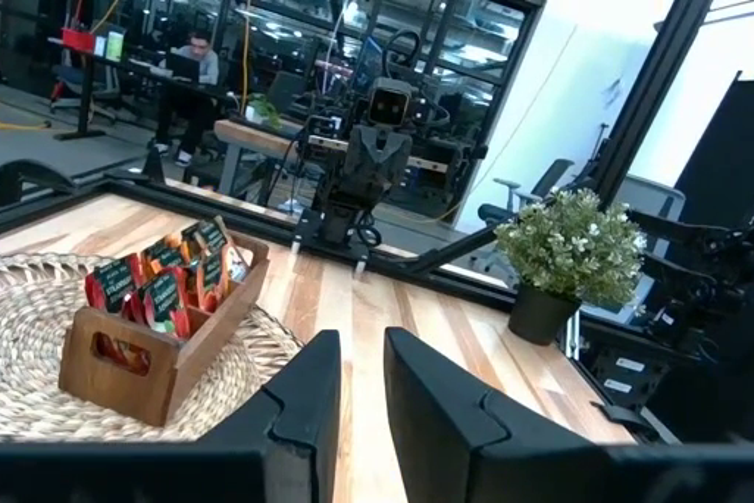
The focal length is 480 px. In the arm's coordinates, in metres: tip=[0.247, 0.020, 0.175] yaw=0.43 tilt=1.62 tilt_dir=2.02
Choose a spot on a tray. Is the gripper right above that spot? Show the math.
Tray: at (144, 361)
Going straight down, the gripper lands: below the picture
Error right in the picture ≈ -0.094 m
Error up in the picture ≈ 0.183 m
Picture right, in the arm's axes = (cos(yaw), sin(yaw)) = (cos(0.43), sin(0.43)) = (0.909, 0.417)
Picture up, in the arm's axes = (-sin(yaw), cos(yaw)) = (-0.417, 0.909)
Move = error right * picture right + error up * picture up = -0.094 * (0.909, 0.417) + 0.183 * (-0.417, 0.909) = (-0.162, 0.127) m
Goal = tip + move = (0.247, 0.020) + (-0.162, 0.127) = (0.085, 0.147) m
Length of the move = sqrt((-0.162)^2 + 0.127^2) = 0.206 m
Lined up (within 0.02 m)? 0.206 >= 0.02, so no
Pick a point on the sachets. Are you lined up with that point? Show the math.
Sachets: at (165, 280)
Going straight down, the gripper lands: below the picture
Error right in the picture ≈ -0.105 m
Error up in the picture ≈ 0.236 m
Picture right, in the arm's axes = (cos(yaw), sin(yaw)) = (cos(0.43), sin(0.43)) = (0.909, 0.417)
Picture up, in the arm's axes = (-sin(yaw), cos(yaw)) = (-0.417, 0.909)
Move = error right * picture right + error up * picture up = -0.105 * (0.909, 0.417) + 0.236 * (-0.417, 0.909) = (-0.194, 0.171) m
Goal = tip + move = (0.247, 0.020) + (-0.194, 0.171) = (0.053, 0.191) m
Length of the move = sqrt((-0.194)^2 + 0.171^2) = 0.259 m
Lined up (within 0.02 m)? 0.259 >= 0.02, so no
